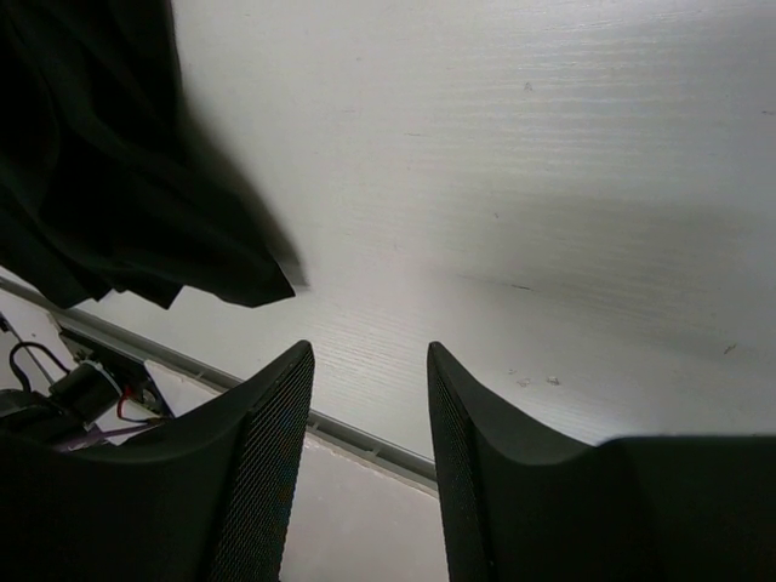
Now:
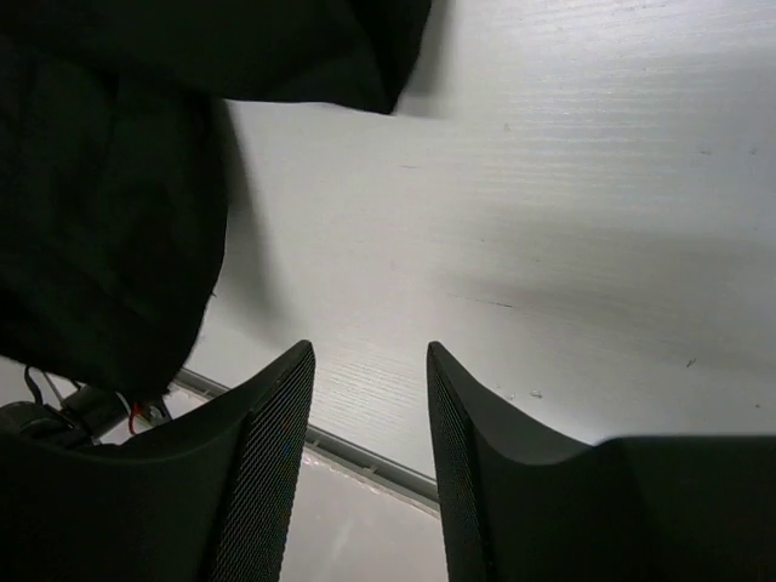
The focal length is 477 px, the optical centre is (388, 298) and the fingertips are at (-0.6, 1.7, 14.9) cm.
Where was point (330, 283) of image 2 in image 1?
[328, 262]
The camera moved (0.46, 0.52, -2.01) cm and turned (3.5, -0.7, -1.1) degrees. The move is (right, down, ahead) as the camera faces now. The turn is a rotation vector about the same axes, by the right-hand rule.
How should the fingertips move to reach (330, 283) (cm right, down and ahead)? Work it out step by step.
In image 1: (328, 262)
Lens distortion: small
Without the rotation = (328, 262) rotated by (-3.5, 0.7, 1.1) degrees = (334, 290)
Parallax in y = 290 − 283 = 7 px, too small to triangulate
Depth ≈ 28.0 cm
Right of the camera = (x − centre x) × depth ÷ focal length = (330 − 388) × 28.0 ÷ 477 = -3.4 cm
Down from the camera = (y − centre y) × depth ÷ focal length = (283 − 298) × 28.0 ÷ 477 = -0.9 cm
Offset = (right, down, depth) − fingertips = (-3.4, -0.9, 28.0) − (-0.6, 1.7, 14.9) = (-2.8, -2.6, 13.1) cm
Would closing now pinch that exact spot? no
